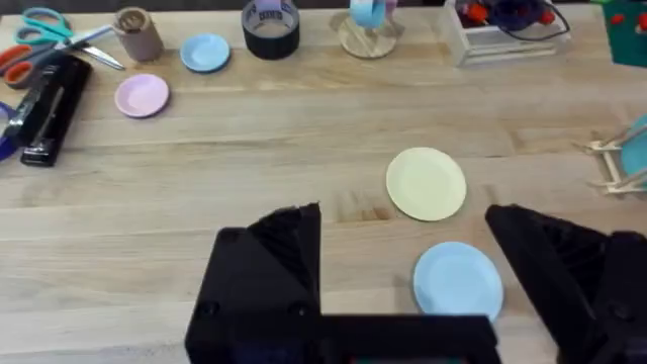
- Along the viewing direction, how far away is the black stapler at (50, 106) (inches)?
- 20.7 in
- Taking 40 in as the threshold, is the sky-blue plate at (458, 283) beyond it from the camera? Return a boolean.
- False
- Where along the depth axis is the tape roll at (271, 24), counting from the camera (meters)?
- 0.636 m
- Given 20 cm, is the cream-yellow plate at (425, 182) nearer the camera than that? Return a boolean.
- False
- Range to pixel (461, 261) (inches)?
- 19.2 in
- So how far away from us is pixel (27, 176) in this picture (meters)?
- 0.521 m
